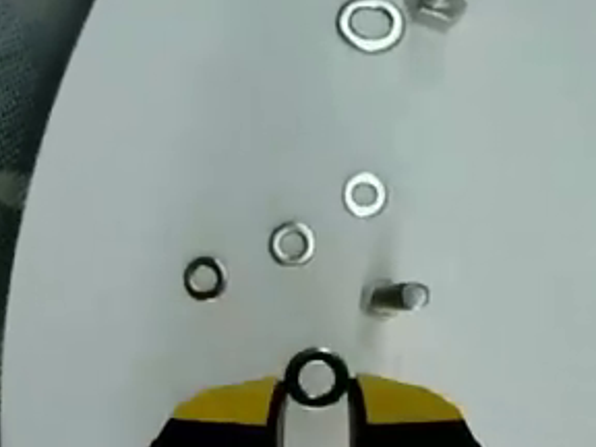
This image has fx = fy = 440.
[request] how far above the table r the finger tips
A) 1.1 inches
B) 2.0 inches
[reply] B
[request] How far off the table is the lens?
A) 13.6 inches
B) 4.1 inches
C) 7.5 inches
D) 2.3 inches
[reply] C
